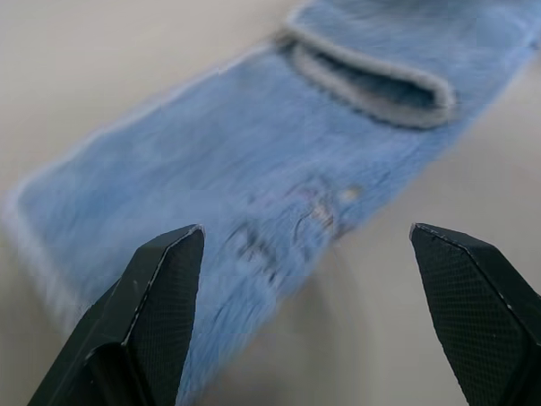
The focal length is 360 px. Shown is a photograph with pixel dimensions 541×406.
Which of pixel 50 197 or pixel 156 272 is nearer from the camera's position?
pixel 156 272

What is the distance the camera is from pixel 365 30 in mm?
189

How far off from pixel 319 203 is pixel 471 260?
0.065 meters

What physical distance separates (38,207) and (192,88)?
87mm

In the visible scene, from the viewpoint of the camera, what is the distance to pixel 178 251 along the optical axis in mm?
82

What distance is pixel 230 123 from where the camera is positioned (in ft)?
0.535

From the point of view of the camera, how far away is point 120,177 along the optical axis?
14.4 cm

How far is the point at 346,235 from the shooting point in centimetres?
13.2

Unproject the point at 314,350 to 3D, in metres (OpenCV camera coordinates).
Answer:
(0.014, 0.046, 0.109)

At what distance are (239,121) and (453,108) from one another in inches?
3.90

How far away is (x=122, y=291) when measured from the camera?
2.56 inches

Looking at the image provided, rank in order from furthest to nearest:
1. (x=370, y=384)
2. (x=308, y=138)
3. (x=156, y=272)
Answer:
(x=308, y=138) → (x=370, y=384) → (x=156, y=272)

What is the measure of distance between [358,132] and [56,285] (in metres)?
0.132

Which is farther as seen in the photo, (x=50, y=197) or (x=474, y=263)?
(x=50, y=197)

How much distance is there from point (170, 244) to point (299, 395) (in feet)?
0.198

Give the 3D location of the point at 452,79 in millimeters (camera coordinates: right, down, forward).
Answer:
(88, -60, 168)

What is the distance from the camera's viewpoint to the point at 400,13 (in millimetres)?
195

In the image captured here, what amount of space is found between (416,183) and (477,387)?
3.74 inches

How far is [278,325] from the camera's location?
112mm

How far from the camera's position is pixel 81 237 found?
0.128 m

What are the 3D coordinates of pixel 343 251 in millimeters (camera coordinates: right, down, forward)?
(27, 18, 128)

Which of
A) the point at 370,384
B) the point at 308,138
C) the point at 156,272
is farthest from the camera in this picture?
the point at 308,138
